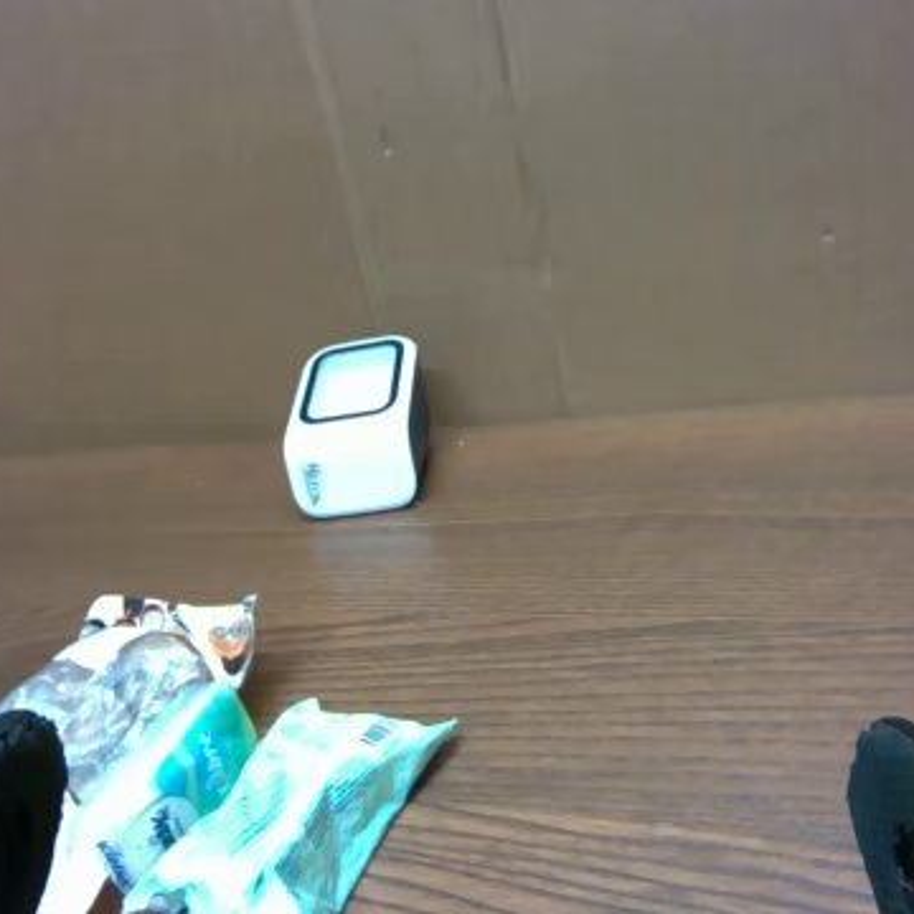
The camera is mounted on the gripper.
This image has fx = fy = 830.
Should the operator aim the camera further right or left to frame the teal packet at pixel (275, 854) in the middle?
1. left 2. right
-> 1.
If the gripper and the teal packet at pixel (275, 854) were listed in the camera's left-to-right order, would the teal packet at pixel (275, 854) come first?
1. yes 2. no
-> 1.
